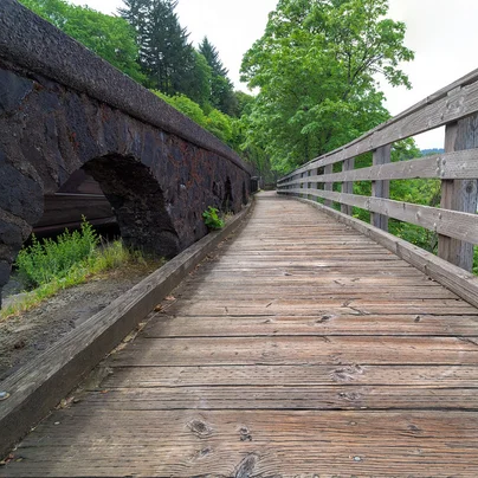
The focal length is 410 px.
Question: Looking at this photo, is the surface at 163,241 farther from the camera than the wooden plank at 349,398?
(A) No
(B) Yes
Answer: B

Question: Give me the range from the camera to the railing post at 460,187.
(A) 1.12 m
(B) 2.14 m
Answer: B

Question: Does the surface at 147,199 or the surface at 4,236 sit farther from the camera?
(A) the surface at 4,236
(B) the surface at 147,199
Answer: B

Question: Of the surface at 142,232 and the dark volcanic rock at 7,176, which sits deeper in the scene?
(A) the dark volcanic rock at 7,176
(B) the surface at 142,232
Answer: B

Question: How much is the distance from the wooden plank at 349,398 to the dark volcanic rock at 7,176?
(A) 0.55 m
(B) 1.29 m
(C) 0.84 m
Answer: B

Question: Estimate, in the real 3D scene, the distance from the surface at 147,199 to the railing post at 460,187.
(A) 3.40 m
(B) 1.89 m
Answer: B

